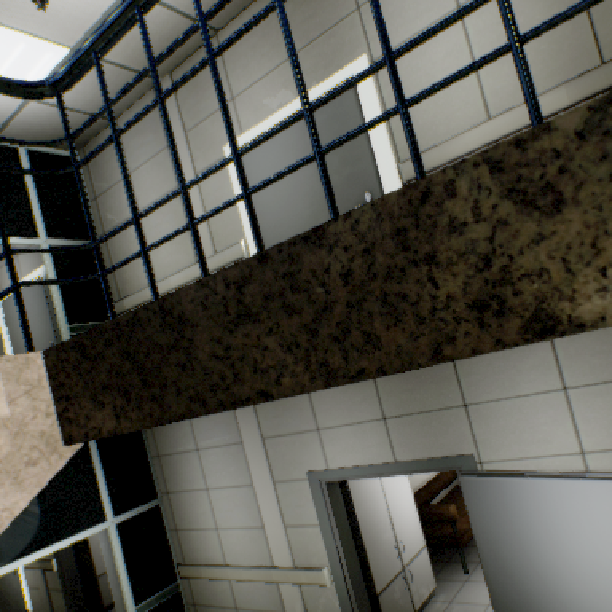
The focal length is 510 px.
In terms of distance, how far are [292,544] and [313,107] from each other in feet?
17.0

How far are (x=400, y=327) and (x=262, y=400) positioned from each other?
1.24 ft

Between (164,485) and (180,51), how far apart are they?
16.9 feet

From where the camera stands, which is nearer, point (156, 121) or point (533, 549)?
point (533, 549)

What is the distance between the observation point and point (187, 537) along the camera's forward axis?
6.59m

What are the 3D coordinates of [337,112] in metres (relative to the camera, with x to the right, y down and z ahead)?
(0.31, -1.73, 4.66)

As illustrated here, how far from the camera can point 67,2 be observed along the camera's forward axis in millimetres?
4789

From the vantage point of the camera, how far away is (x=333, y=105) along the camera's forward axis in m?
4.68

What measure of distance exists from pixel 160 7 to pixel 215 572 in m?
6.11

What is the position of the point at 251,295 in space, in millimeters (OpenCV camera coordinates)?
(-108, -19, 1085)

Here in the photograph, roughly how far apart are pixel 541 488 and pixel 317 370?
3.18 metres

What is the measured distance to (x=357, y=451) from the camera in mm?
4809

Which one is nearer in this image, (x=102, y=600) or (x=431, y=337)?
(x=431, y=337)

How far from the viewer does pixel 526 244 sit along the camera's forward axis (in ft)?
2.36

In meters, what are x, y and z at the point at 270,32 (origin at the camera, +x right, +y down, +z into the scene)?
(-0.31, -2.62, 5.12)

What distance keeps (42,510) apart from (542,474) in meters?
5.26

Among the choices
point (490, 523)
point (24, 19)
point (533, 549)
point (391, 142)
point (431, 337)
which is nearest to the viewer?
point (431, 337)

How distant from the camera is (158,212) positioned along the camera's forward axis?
21.0 feet

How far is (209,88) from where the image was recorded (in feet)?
18.7

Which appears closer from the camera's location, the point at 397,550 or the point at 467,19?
the point at 467,19

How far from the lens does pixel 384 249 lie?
87cm

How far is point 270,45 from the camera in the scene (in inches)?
202

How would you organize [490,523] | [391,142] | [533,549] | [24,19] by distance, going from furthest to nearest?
[24,19], [391,142], [490,523], [533,549]
